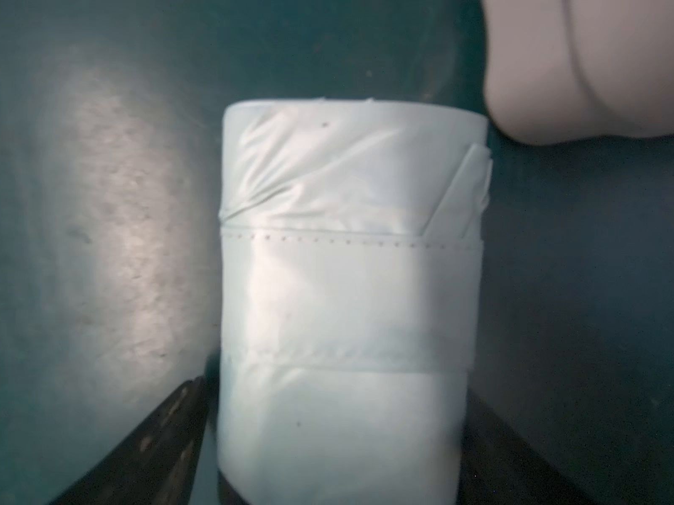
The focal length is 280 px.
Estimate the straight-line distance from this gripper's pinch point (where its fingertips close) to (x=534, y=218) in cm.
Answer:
9.8

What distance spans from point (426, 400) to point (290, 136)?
0.067 m

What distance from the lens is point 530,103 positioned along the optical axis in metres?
0.086

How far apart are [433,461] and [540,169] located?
0.095 meters

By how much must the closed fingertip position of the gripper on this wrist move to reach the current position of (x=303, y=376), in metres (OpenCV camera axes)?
(0.000, -0.019, -0.028)

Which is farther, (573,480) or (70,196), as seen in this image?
(573,480)

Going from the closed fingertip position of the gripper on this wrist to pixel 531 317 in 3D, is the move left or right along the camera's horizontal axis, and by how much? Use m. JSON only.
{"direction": "right", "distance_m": 0.079}

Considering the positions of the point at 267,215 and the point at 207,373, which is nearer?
the point at 267,215

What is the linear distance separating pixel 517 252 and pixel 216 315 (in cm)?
10.8

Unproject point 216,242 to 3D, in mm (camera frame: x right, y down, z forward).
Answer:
(-42, -3, 94)

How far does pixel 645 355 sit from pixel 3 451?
23.2 cm

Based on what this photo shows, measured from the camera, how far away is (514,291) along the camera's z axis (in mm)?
109

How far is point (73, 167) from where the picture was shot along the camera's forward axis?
0.086m

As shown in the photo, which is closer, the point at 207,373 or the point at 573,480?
the point at 207,373

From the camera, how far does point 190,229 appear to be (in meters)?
0.093

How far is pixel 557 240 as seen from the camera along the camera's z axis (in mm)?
110

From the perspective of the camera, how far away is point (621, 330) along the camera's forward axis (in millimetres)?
118

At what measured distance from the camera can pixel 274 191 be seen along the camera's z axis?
65 millimetres

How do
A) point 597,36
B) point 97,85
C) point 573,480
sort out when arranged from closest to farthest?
point 597,36, point 97,85, point 573,480

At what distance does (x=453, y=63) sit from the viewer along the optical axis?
0.335 feet

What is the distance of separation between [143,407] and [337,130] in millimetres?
105

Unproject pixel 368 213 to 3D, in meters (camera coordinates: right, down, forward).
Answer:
(0.007, -0.008, 0.066)

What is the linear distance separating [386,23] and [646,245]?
0.123 meters

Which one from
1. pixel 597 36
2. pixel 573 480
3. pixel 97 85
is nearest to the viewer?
pixel 597 36

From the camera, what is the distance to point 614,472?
0.122 meters

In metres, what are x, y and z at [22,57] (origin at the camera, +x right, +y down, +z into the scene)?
(-0.104, -0.060, 0.081)

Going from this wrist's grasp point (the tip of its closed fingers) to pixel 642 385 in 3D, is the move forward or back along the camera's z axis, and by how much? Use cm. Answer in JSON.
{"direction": "forward", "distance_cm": 2.4}
